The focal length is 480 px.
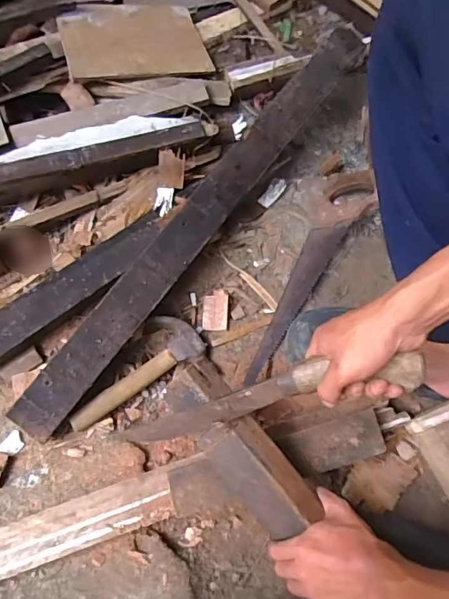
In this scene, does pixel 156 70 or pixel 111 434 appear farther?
pixel 156 70

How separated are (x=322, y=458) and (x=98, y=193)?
551 millimetres

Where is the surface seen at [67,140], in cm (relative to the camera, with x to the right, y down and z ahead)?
(-25.3, -25.5, 77.9)

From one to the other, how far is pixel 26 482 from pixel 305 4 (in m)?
1.06

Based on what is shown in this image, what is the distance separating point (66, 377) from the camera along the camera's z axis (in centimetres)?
63.9

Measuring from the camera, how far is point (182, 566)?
1.997 feet

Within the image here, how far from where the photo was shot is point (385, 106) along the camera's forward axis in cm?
49.7

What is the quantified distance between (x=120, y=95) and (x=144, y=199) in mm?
237

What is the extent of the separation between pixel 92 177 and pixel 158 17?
0.38 m

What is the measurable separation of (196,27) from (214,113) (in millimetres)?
202

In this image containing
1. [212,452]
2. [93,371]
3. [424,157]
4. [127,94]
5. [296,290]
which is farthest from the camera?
[127,94]

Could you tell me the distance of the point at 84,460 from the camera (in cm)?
65.7

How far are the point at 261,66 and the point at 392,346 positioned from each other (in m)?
0.71

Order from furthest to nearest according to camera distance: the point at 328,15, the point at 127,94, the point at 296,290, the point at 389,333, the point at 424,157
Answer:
the point at 328,15 > the point at 127,94 > the point at 296,290 > the point at 424,157 > the point at 389,333

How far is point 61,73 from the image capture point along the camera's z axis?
2.826ft

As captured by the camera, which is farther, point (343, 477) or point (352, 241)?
point (352, 241)

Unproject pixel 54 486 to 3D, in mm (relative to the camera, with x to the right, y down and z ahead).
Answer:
(-231, 254, 644)

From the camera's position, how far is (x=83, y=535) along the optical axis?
1.925 feet

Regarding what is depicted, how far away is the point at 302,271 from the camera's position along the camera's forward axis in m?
0.78

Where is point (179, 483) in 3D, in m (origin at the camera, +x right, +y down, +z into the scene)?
(-0.055, 0.226, 0.582)

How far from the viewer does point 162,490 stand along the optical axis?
1.994 ft

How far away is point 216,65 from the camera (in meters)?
0.97

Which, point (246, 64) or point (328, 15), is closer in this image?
point (246, 64)
